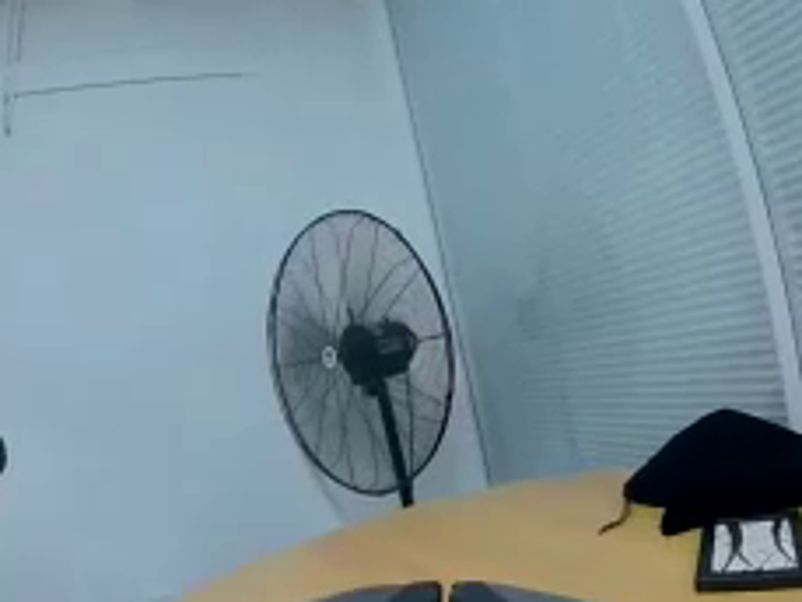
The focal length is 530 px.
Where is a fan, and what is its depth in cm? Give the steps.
Pixel: (362, 327)
Edges: (275, 368), (449, 351)
Size in the image = √((449 − 275)² + (368 − 351)²) = 175 px
True size ≈ 51.3 cm
Distance from the camera = focal length × true size ÷ size in the image = 530 × 51.3 ÷ 175 = 155.4 cm
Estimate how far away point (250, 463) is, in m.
1.564
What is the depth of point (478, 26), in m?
1.335
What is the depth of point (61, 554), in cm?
128.0
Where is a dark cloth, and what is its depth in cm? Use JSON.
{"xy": [733, 463], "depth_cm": 62.0}
